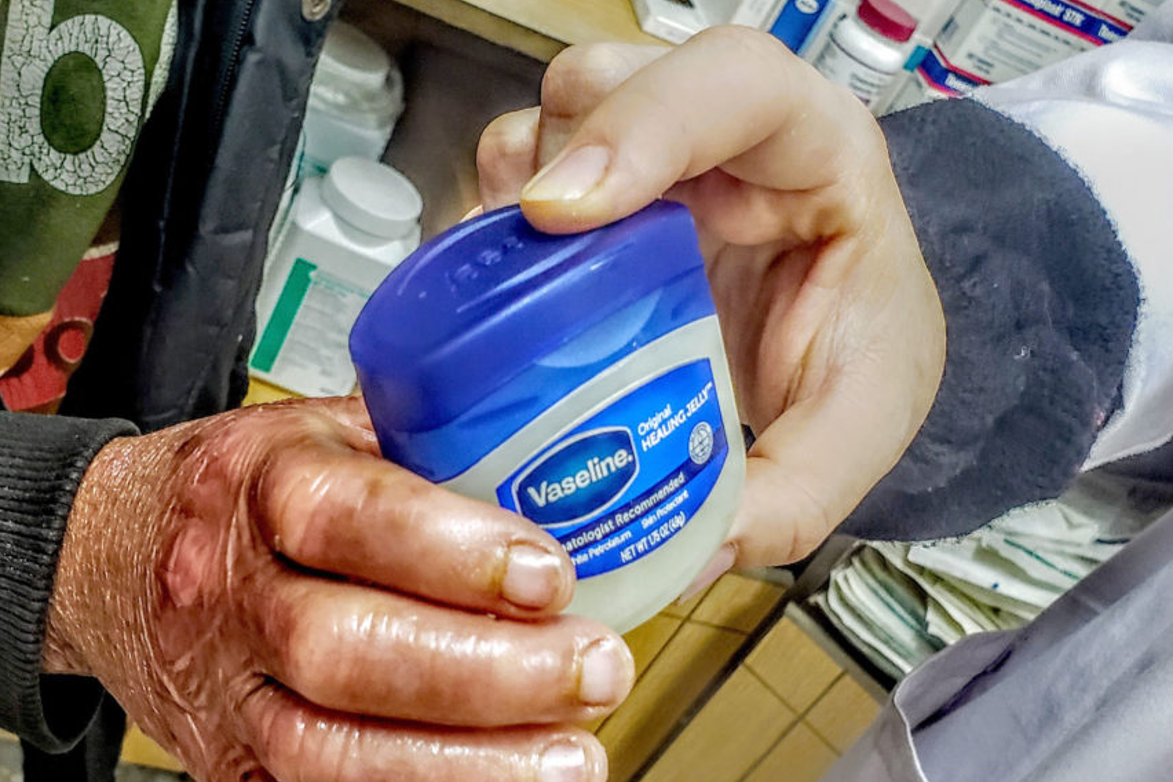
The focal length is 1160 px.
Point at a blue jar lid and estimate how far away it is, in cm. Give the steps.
Pixel: (515, 325)
Opposite edges: (365, 398), (695, 234)
Size in the image = sqrt((695 - 365)^2 + (398 - 234)^2) = 369 px
Physical size: about 5.8 cm
Distance from the camera = focal length * physical size / size in the image = 1160 * 5.8 / 369 = 18.2 cm
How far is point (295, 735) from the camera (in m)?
0.180
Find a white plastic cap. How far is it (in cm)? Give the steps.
Pixel: (371, 197)
Opposite edges: (326, 175), (419, 219)
Size in the image = sqrt((419 - 326)^2 + (219 - 175)^2) = 103 px
Physical size: about 3.9 cm
Distance from the camera = focal length * physical size / size in the image = 1160 * 3.9 / 103 = 43.9 cm
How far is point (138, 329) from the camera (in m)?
0.324
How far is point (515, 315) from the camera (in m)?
0.176
